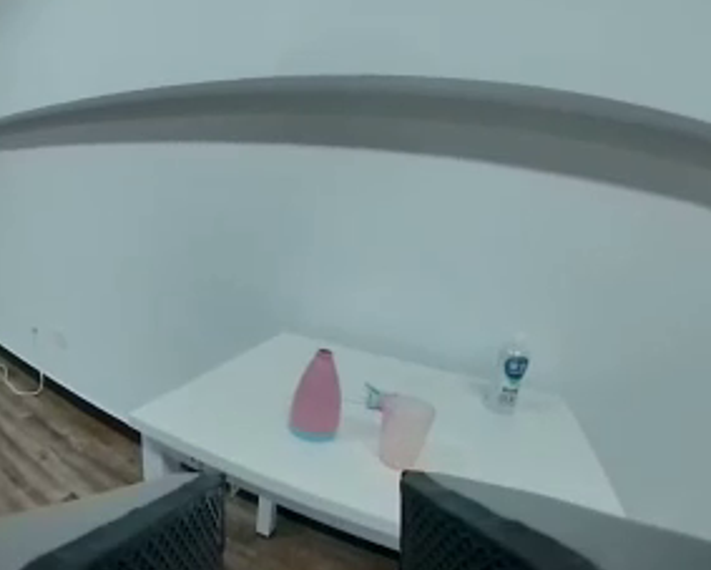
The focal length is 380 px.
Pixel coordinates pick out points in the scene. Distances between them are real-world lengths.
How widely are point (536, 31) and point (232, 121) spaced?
0.940 m

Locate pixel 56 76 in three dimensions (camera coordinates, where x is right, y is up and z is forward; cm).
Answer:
(-131.0, 95.7, 128.9)

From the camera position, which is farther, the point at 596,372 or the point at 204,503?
the point at 596,372

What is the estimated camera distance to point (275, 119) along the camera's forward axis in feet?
3.756

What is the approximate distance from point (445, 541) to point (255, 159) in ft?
4.098

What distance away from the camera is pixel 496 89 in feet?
2.838

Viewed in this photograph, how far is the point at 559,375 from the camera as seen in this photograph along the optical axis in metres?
0.968

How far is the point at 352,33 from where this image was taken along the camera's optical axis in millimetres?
897

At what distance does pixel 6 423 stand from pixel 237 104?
1851mm

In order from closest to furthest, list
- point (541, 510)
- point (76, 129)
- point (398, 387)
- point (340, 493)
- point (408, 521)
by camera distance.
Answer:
point (541, 510)
point (408, 521)
point (340, 493)
point (398, 387)
point (76, 129)

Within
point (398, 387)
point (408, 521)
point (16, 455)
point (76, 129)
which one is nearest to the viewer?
point (408, 521)

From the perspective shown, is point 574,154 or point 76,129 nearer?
point 574,154

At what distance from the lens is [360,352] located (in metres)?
1.046

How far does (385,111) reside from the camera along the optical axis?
1.037 meters

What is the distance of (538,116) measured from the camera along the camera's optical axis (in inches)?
36.06

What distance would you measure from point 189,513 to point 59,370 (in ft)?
7.571

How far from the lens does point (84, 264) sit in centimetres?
152.0

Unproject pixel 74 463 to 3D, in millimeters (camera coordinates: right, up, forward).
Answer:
(-1192, -769, 1283)

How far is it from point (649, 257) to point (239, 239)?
3.930 ft

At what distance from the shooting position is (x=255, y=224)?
3.947 feet

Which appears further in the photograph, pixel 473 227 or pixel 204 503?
pixel 473 227

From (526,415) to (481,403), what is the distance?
4.07 inches

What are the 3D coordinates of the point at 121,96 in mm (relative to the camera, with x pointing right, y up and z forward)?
(-878, 736, 1222)
